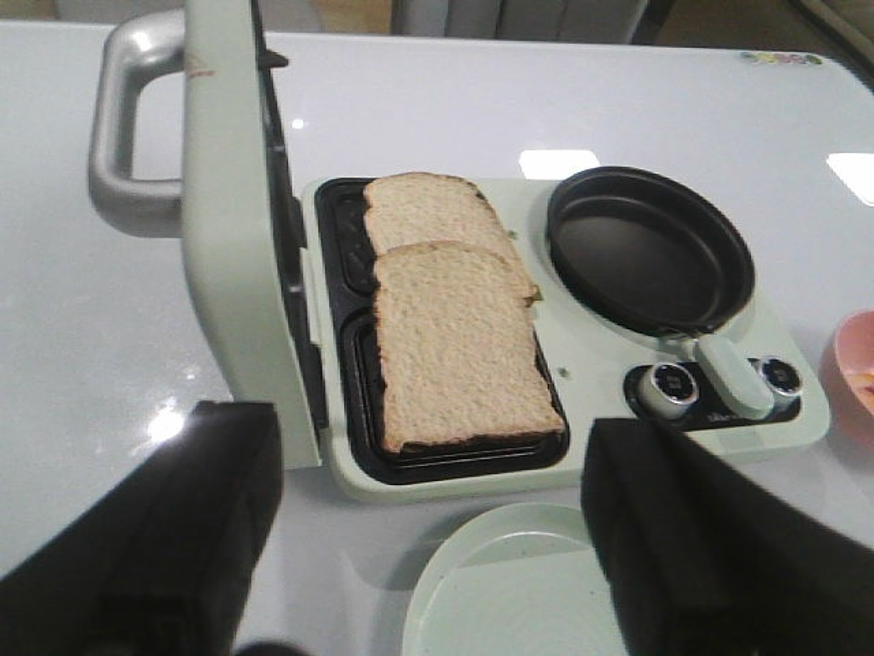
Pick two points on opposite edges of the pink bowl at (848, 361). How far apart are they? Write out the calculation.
True size ≈ 8.9 cm
Opposite edges: (847, 317), (847, 433)
Size in pixels = 433 - 317 = 116 px
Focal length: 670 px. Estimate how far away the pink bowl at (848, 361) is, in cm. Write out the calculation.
Depth = focal length * true size / size in pixels = 670 * 8.9 / 116 = 51.4 cm
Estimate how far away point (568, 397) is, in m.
0.432
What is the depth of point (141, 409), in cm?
43.3
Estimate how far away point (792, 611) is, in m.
0.069
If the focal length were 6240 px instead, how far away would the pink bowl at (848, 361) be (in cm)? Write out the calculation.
Depth = focal length * true size / size in pixels = 6240 * 8.9 / 116 = 478.8 cm
